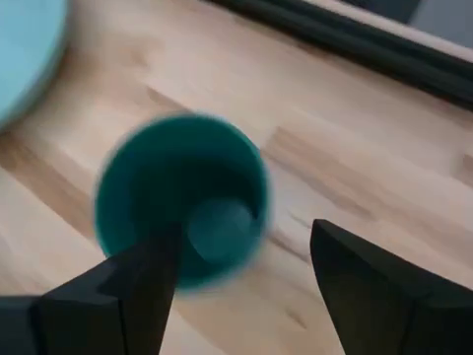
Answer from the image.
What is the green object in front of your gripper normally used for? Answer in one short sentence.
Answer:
It is a cup, normally used for holding drinks.
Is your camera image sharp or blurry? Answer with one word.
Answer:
Blurry
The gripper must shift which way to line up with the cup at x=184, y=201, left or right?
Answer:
left
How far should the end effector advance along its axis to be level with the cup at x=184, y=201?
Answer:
approx. 4.1 inches
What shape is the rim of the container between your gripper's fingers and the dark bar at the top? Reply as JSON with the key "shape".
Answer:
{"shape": "round"}
